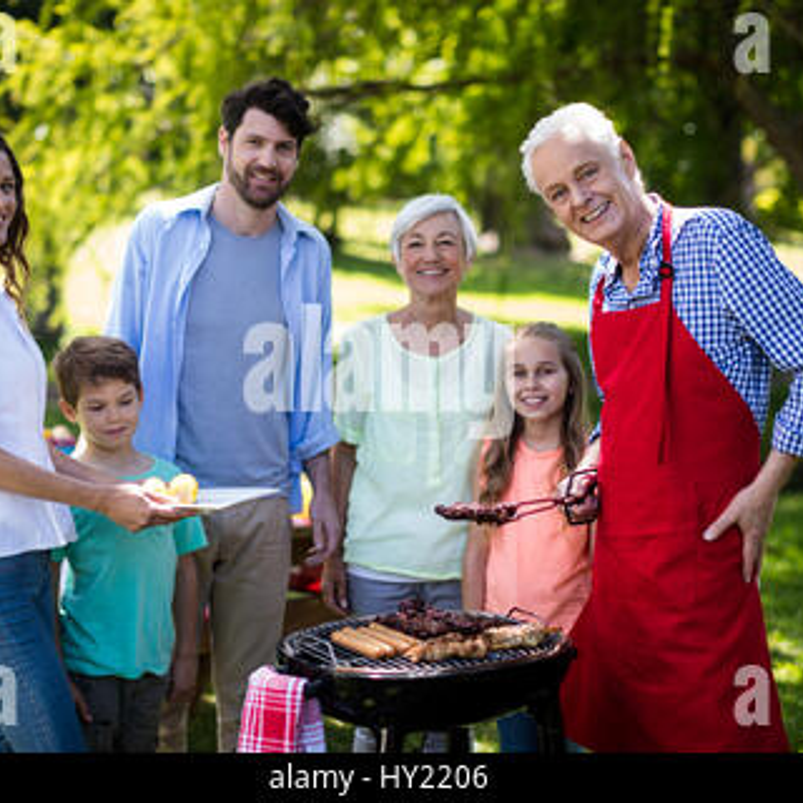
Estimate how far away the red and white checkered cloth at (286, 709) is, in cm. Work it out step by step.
Opposite edges: (238, 730), (324, 730)
Real span ≈ 19.4 cm
Apparent span = 324 - 238 = 86 px
Focal length ≈ 1180 px
Distance = focal length · real span / apparent span = 1180 · 19.4 / 86 = 266.2 cm
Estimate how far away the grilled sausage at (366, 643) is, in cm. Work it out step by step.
Opposite edges: (334, 631), (392, 655)
Real span ≈ 14.7 cm
Apparent span = √((392 - 334)² + (655 - 631)²) = 63 px
Distance = focal length · real span / apparent span = 1180 · 14.7 / 63 = 275.3 cm
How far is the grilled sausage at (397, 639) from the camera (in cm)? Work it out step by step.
Opposite edges: (368, 625), (417, 645)
Real span ≈ 12.7 cm
Apparent span = √((417 - 368)² + (645 - 625)²) = 53 px
Distance = focal length · real span / apparent span = 1180 · 12.7 / 53 = 282.8 cm
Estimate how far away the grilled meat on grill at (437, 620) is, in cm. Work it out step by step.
Opposite edges: (374, 620), (487, 625)
Real span ≈ 28.5 cm
Apparent span = √((487 - 374)² + (625 - 620)²) = 113 px
Distance = focal length · real span / apparent span = 1180 · 28.5 / 113 = 297.6 cm
